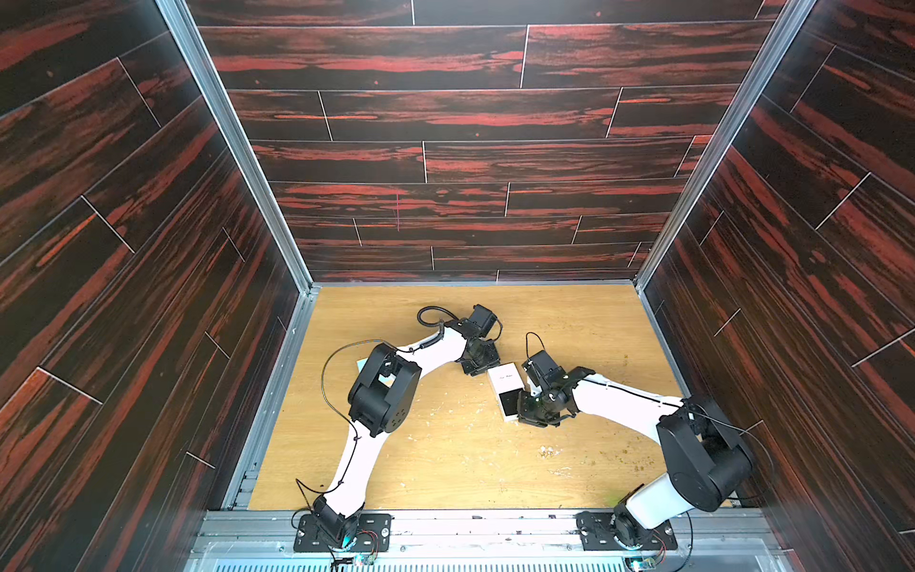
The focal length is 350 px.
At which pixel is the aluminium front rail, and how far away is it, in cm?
(491, 541), 74.9 cm
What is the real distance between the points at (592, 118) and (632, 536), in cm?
89.7
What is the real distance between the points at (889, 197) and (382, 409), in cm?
85.3
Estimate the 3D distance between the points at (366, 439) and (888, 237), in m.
0.884
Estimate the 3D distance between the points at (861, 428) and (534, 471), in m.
0.578
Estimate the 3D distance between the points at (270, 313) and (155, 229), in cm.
42.3
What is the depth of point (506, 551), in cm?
73.5
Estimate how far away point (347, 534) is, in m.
0.660
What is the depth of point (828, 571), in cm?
64.7
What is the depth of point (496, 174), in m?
0.928
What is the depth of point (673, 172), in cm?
94.1
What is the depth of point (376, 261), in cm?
117.1
